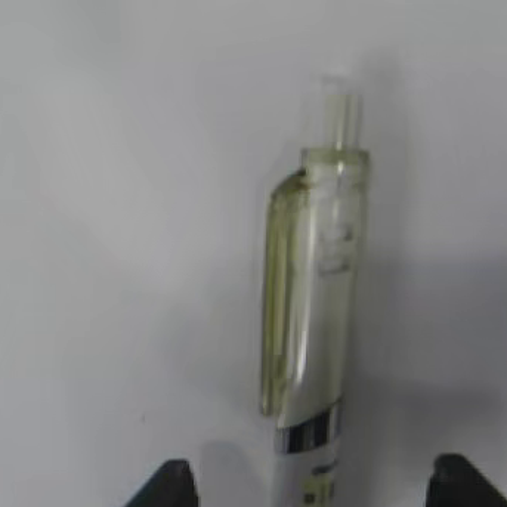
**Quick sanity check: is the pen at x=311, y=429 closer than 2 cm to the end effector tips?
a: Yes
b: No**
a

